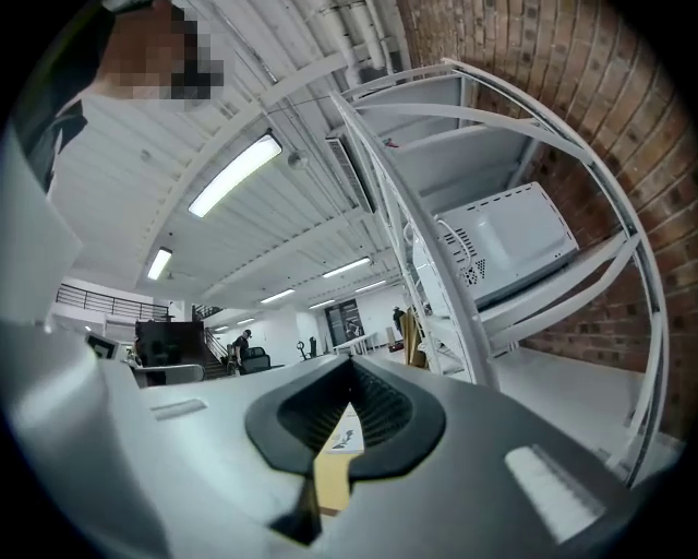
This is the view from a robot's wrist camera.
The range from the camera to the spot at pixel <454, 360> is 3.6 ft.
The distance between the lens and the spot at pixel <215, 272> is 9.8 ft.
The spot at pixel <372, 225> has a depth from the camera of 10.2 ft.
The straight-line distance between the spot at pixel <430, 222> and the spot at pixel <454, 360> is 4.3 ft.
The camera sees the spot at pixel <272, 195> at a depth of 6.2 ft.
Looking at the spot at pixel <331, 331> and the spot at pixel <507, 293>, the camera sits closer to the spot at pixel <507, 293>.
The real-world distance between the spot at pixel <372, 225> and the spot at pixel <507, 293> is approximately 9.8 ft.
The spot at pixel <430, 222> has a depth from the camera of 0.8 ft.
